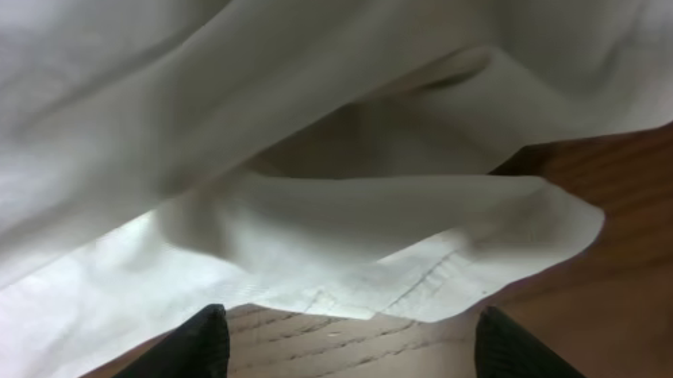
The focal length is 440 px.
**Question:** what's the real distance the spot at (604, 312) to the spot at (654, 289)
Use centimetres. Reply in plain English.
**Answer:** approx 1.8 cm

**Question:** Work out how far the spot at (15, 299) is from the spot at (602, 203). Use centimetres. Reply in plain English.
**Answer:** My estimate is 18.1 cm.

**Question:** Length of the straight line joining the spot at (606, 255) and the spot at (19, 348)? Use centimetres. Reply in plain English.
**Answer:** ~19.1 cm

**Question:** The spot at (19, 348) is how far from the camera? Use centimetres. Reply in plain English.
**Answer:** It's about 14.4 cm away.

